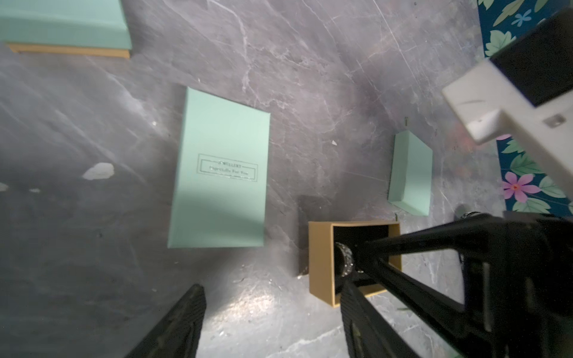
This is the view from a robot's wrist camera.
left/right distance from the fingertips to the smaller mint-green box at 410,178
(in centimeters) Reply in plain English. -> The horizontal offset in the image from the tool tip to the smaller mint-green box at 410,178 is 14.5 centimeters to the right.
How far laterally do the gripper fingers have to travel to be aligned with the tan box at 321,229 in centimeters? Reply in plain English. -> For the fingers to line up with the tan box at 321,229, the hand should shift 3.1 centimeters to the right.
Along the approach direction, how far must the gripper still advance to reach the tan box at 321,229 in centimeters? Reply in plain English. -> Counting only the direction the gripper points, the tan box at 321,229 is ahead of the jaw tips by 4.9 centimeters.
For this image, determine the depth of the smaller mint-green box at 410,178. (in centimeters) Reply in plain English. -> The camera's distance to the smaller mint-green box at 410,178 comes out to 21.8 centimeters.
